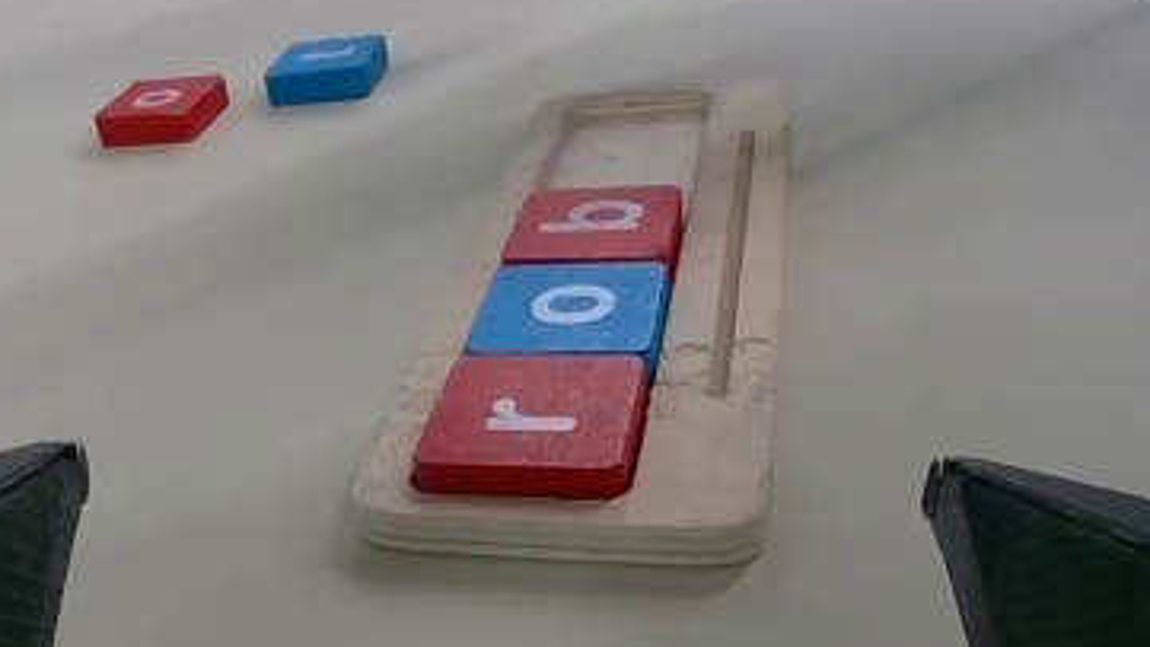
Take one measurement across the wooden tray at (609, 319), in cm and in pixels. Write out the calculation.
Actual size ≈ 6.4 cm
Opposite edges: (445, 310), (776, 329)
Size in the image = sqrt((776 - 445)^2 + (329 - 310)^2) = 332 px
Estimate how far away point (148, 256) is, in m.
0.318
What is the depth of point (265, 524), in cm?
21.7
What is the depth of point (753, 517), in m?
0.184
